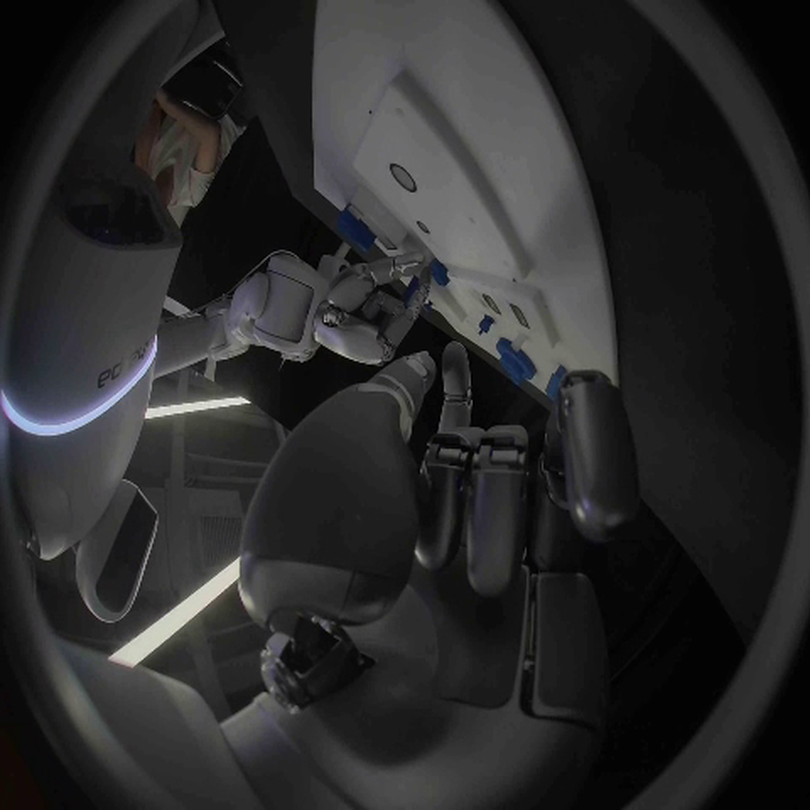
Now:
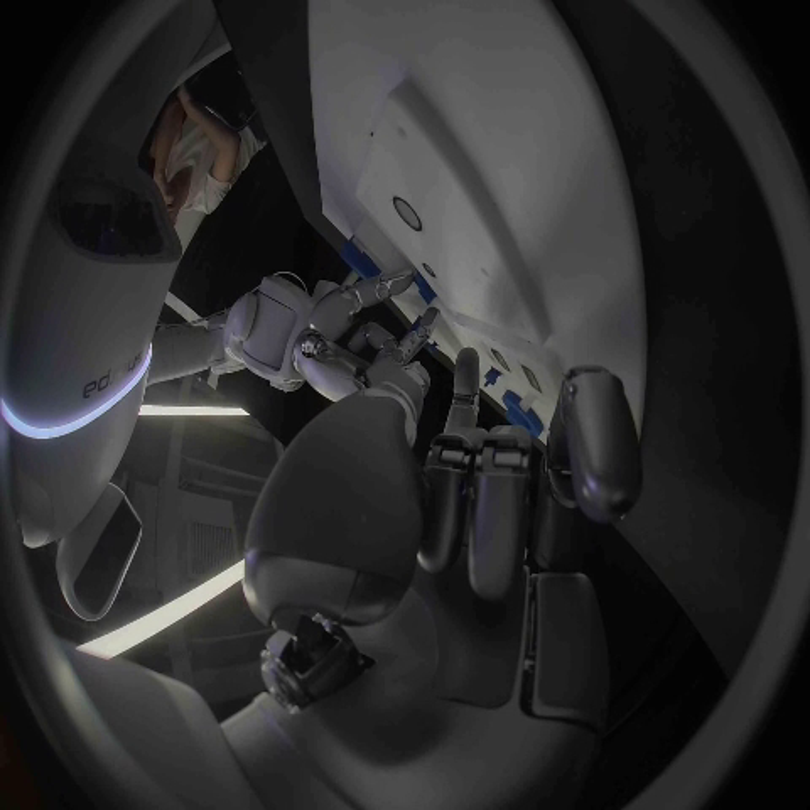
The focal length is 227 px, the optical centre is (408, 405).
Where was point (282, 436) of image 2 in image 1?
[284, 420]
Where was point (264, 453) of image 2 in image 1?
[267, 438]
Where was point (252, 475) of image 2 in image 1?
[257, 462]
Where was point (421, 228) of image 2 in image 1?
[415, 189]
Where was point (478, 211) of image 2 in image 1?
[464, 172]
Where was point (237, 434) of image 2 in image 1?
[238, 424]
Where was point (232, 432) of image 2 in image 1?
[233, 423]
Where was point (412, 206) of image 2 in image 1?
[408, 171]
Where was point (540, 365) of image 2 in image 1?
[526, 300]
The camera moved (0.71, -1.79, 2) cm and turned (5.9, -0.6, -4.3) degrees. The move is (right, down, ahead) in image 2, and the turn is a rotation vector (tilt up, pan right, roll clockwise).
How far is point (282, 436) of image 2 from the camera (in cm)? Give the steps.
Match in image 1: (284, 420)
Lens distortion: too large to triangulate
Depth by eye: about 130.5 cm
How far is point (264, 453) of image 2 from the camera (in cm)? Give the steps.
Match in image 1: (267, 438)
Lens distortion: too large to triangulate
Depth by eye: about 216.1 cm
